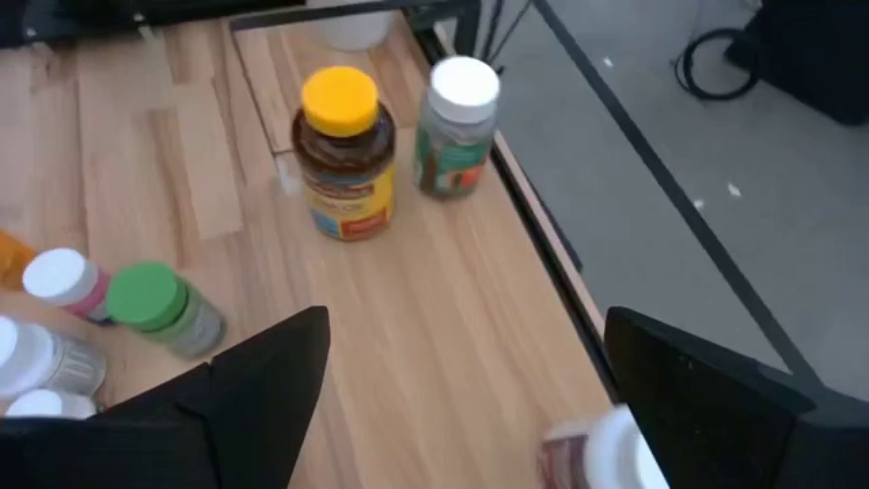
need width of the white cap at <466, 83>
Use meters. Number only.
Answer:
0.048
